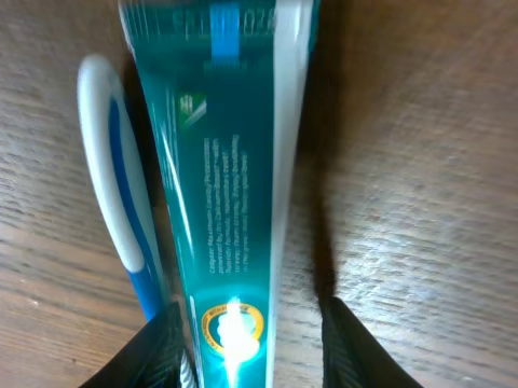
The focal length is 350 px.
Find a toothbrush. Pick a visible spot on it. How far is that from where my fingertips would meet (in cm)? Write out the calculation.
Where the fingertips would meet: at (237, 321), depth ≈ 9.5 cm
Toothbrush: at (113, 157), depth ≈ 7.7 cm
Ahead = object depth − fingertip depth = 7.7 − 9.5 = -1.8 cm
Right of the fingertips ≈ -2.7 cm
Down from the fingertips ≈ -4.3 cm
Distance = √(ahead² + right² + down²) = √((-1.8)² + (-2.7)² + (-4.3)²) = 5.4 cm
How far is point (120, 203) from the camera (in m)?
0.080
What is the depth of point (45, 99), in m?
0.082
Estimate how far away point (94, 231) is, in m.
0.098
